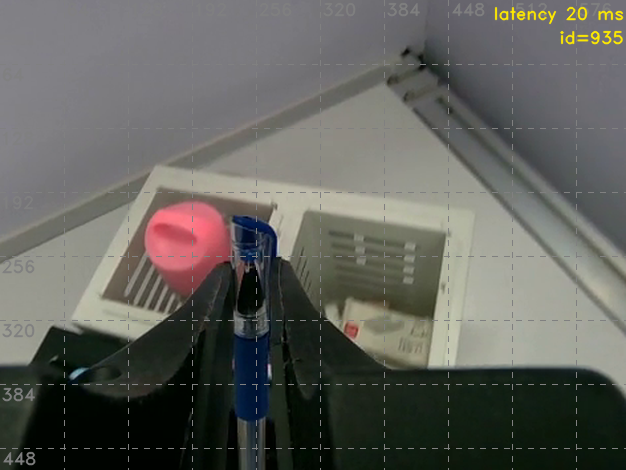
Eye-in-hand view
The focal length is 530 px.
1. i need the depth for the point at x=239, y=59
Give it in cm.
Looks like 47 cm.
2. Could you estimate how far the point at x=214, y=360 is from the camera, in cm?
About 9 cm.
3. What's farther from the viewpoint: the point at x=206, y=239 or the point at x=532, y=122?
That's the point at x=532, y=122.
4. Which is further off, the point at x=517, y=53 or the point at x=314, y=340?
The point at x=517, y=53, I'd say.
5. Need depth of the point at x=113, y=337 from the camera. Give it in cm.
It's roughly 26 cm from the lens.
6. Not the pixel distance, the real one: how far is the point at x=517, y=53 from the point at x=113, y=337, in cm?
The distance is about 37 cm.
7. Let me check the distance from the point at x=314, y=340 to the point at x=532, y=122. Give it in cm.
Roughly 42 cm in a straight line.
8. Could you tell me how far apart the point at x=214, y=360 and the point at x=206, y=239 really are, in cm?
Somewhere around 16 cm.
